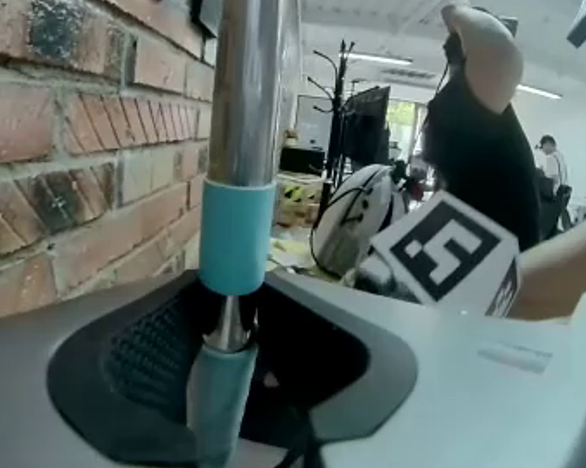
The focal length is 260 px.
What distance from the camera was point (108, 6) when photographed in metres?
0.114

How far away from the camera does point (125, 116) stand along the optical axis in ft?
0.619

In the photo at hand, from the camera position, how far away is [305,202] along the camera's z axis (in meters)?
1.936

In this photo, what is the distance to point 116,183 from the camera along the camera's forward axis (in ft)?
0.680

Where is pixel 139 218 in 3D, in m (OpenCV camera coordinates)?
(-0.171, -0.010, 0.265)

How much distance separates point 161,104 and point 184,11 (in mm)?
130

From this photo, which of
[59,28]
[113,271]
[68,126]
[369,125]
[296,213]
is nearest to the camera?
[59,28]

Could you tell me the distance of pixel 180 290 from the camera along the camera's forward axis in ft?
0.285

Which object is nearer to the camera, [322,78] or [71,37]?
[71,37]

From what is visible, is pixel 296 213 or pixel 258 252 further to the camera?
pixel 296 213

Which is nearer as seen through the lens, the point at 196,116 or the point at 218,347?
the point at 218,347

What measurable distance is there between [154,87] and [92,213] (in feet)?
0.493

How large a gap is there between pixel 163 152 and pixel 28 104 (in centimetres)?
19.2

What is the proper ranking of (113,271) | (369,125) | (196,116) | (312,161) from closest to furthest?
(113,271) → (196,116) → (369,125) → (312,161)

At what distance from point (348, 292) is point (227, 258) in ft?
0.140

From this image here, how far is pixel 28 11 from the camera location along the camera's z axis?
0.060 m

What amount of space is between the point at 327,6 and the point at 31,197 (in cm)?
384.1

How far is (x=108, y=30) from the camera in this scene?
0.126 m

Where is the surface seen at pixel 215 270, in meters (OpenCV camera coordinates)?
(-0.026, 0.013, 0.091)

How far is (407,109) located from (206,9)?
4.752 m

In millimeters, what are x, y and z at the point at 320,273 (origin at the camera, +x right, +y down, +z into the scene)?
(96, 139, 963)

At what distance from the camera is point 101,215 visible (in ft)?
0.645

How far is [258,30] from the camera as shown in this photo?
0.058 meters
